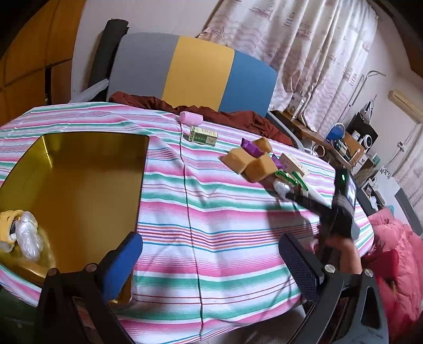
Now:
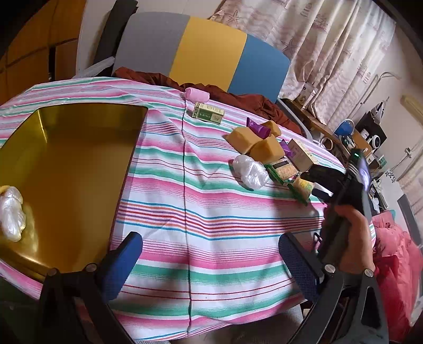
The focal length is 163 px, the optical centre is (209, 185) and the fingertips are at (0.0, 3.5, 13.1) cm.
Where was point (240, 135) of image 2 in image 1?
[235, 156]
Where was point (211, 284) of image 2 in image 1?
[218, 290]
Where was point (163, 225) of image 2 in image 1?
[173, 242]
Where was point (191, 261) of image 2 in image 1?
[199, 271]
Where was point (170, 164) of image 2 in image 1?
[173, 188]
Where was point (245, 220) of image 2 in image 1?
[244, 232]
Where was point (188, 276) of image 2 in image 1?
[198, 283]
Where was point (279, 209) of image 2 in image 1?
[274, 220]
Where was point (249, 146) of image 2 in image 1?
[244, 166]
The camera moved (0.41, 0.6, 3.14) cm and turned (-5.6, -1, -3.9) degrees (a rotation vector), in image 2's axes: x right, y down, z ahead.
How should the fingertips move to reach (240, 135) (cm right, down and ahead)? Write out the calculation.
In image 1: (235, 156)
Lens distortion: small
Corrected for the turn = (235, 156) rotated by (5.6, 1, 3.9) degrees = (241, 141)
Shift in y = 141 - 135 = 6 px, too small to triangulate
Estimated depth ~ 32.2 cm
Right of the camera ~ 6.3 cm
Down from the camera ~ -10.3 cm
Offset = (right, down, depth) - fingertips = (6.3, -10.3, 32.2) - (0.0, 3.5, 13.1) = (6.3, -13.8, 19.1) cm
Would the fingertips close on that exact spot? no
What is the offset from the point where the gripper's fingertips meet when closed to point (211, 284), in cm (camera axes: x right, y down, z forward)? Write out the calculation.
In image 1: (218, 290)
Lens distortion: too large to triangulate
Estimated depth ~ 16.2 cm
Right of the camera ~ 0.2 cm
Down from the camera ~ 11.4 cm
Offset = (right, down, depth) - fingertips = (0.2, 11.4, 16.2) - (0.0, 3.5, 13.1) = (0.2, 7.9, 3.1) cm
Would the fingertips close on that exact spot? no
